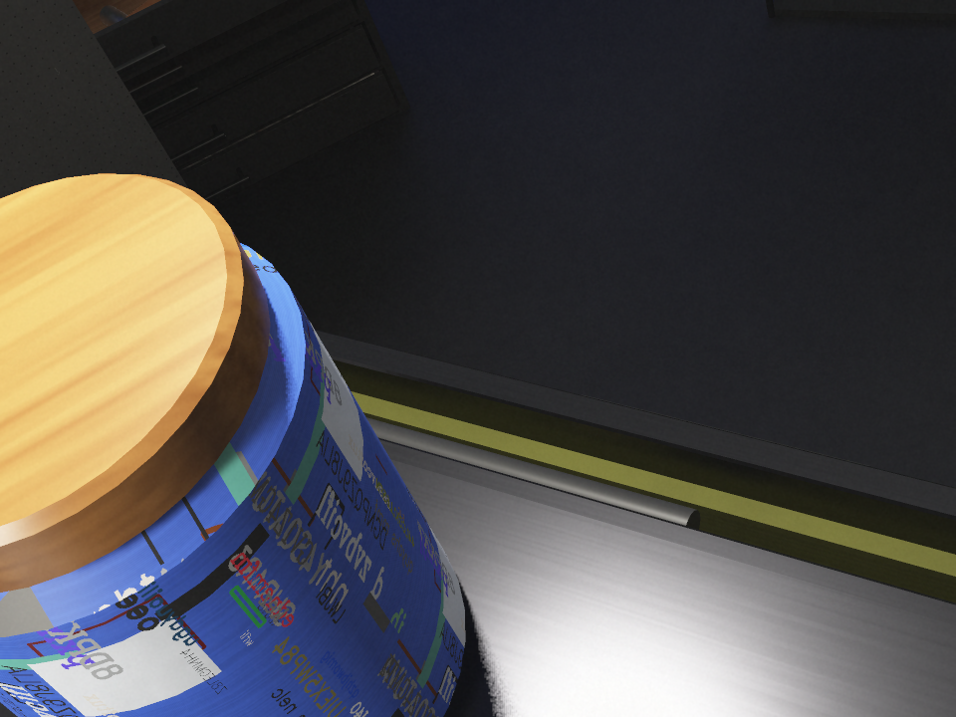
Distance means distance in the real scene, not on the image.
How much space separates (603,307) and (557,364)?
10.8 cm

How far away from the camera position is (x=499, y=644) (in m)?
0.32

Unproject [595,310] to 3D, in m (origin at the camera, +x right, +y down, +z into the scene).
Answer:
(0.156, -0.064, 1.939)

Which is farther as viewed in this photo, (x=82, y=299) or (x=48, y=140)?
(x=48, y=140)

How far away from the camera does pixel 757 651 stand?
0.30 metres

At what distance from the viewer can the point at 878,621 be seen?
0.29m

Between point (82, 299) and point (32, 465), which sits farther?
point (82, 299)

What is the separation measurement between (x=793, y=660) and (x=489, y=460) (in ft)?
0.51

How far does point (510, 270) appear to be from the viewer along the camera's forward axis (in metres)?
2.03

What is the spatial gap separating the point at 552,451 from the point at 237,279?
1.101 ft

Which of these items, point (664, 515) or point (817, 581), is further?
point (664, 515)

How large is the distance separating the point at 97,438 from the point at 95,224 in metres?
0.05

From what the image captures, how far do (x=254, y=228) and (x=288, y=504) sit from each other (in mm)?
2045

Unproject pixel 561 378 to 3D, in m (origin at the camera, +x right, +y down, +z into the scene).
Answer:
(0.108, 0.026, 1.882)

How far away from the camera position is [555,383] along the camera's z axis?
1.88m

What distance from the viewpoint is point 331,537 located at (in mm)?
252

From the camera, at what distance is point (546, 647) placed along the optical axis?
311 mm

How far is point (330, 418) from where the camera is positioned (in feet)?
0.83

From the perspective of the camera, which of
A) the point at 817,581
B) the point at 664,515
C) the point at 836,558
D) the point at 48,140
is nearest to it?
the point at 817,581

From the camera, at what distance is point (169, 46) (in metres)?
1.90

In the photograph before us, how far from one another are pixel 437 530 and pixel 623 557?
46mm

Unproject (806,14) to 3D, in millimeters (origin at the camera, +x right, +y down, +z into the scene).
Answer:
(492, -516, 2179)

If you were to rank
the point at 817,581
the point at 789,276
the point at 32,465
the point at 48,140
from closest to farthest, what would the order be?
the point at 32,465, the point at 817,581, the point at 48,140, the point at 789,276
